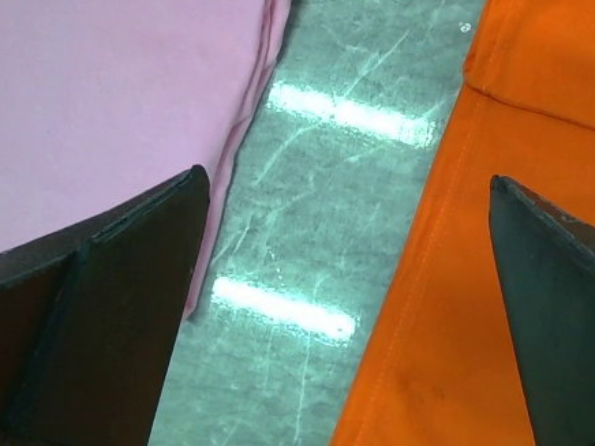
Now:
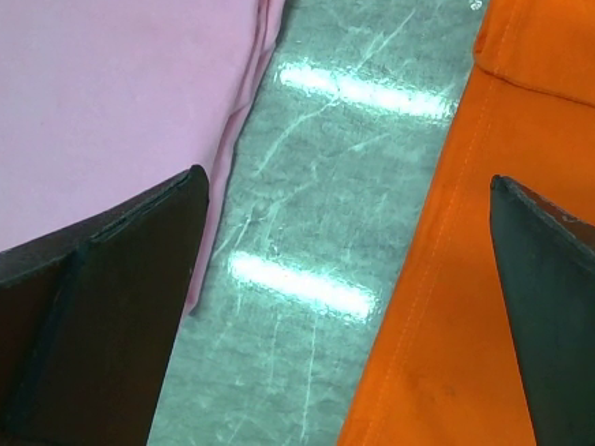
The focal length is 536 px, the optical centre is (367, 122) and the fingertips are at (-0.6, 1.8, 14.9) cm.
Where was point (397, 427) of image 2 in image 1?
[388, 428]
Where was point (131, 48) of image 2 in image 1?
[138, 61]
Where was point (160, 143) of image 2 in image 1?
[164, 152]
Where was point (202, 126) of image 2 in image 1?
[205, 136]
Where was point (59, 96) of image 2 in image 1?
[65, 105]
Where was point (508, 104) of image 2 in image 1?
[494, 119]
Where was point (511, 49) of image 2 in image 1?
[497, 69]
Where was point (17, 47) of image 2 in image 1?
[24, 57]
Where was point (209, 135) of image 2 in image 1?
[212, 145]
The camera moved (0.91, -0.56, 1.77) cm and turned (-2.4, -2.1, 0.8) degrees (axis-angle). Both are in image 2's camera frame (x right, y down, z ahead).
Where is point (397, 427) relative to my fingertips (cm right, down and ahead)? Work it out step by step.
In image 1: (388, 428)
Lens distortion: small
With the camera's turn undone = (388, 428) rotated by (2.4, 2.1, -0.8) degrees = (411, 399)
Shift in y = 399 − 427 = -28 px
Pixels from centre = 399 − 122 = 277 px
Depth = (focal length × move down − pixels from centre × move ahead) ÷ shift = (536 × (-0.56) − 277 × 1.77) ÷ (-28) = (-300.16 − 490.29) ÷ (-28) = -790.45 ÷ (-28) = 28.2 cm
Right of the camera ≈ 1.6 cm
Down from the camera ≈ 16.2 cm
From the fingertips = (right, down, depth) − fingertips = (1.6, 16.2, 28.2) − (-0.6, 1.8, 14.9) = (2.2, 14.4, 13.3) cm
Is that point where the fingertips would close? no
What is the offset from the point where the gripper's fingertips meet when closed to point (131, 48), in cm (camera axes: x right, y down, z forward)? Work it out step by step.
In image 1: (138, 61)
Lens distortion: small
With the camera's turn undone = (138, 61) rotated by (2.4, 2.1, -0.8) degrees = (159, 42)
Shift in x = 159 − 131 = 28 px
Pixels from centre = 159 − 367 = -208 px
Depth = (focal length × move right − pixels from centre × move ahead) ÷ shift = (536 × 0.91 − (-208) × 1.77) ÷ 28 = (487.76 − (-368.16)) ÷ 28 = 855.92 ÷ 28 = 30.6 cm
Right of the camera = (x − centre x) × depth ÷ focal length = (131 − 367) × 30.6 ÷ 536 = -13.5 cm
Down from the camera = (y − centre y) × depth ÷ focal length = (48 − 122) × 30.6 ÷ 536 = -4.2 cm
From the fingertips = (right, down, depth) − fingertips = (-13.5, -4.2, 30.6) − (-0.6, 1.8, 14.9) = (-12.9, -6.0, 15.7) cm
Is that point where the fingertips would close? no
